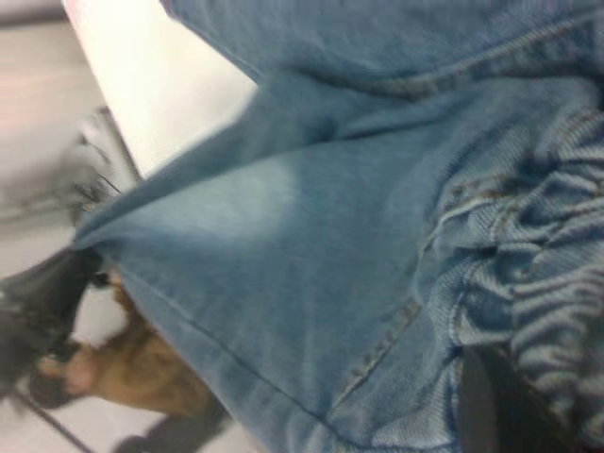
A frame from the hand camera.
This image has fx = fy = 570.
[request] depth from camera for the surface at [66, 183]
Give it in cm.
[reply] The surface at [66, 183] sits about 214 centimetres away.
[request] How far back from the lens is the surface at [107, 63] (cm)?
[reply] Somewhere near 75 centimetres.
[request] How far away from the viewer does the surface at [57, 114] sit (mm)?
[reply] Somewhere near 1004 millimetres.
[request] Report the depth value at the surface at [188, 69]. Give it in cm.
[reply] The surface at [188, 69] sits about 52 centimetres away.
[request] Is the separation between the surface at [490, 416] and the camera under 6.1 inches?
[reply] yes
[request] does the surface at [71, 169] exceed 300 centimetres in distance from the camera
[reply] no
